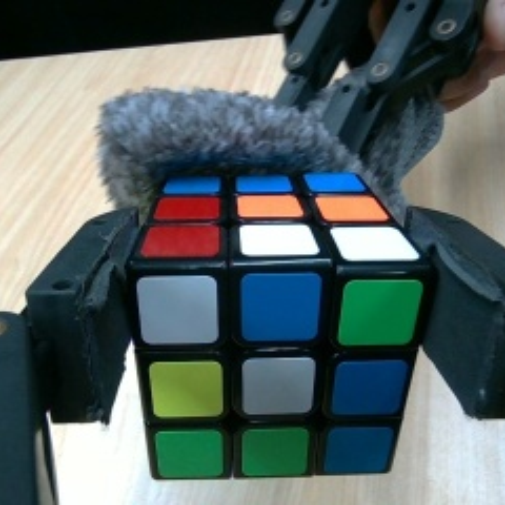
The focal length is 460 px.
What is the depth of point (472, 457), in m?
0.184
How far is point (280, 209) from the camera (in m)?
0.100
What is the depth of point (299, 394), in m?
0.091
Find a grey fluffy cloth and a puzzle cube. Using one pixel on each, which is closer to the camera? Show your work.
Grey fluffy cloth: pixel (238, 131), depth: about 12.0 cm
Puzzle cube: pixel (274, 339), depth: about 8.7 cm
Depths: 8.7 < 12.0
Answer: puzzle cube
